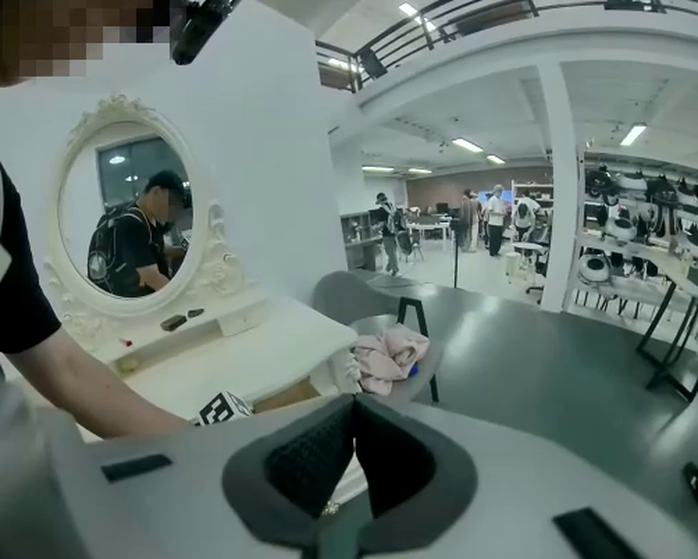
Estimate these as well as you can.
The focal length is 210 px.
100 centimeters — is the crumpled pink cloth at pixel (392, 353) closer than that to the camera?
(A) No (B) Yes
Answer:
(B) Yes
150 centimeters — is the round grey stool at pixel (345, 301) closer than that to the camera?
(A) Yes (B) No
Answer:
(A) Yes
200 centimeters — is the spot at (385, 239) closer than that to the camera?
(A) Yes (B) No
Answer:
(B) No
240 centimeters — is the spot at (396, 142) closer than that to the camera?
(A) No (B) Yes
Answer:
(A) No
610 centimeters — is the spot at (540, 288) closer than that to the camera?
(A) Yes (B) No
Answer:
(A) Yes
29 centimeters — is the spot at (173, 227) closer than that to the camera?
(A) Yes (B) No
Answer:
(B) No
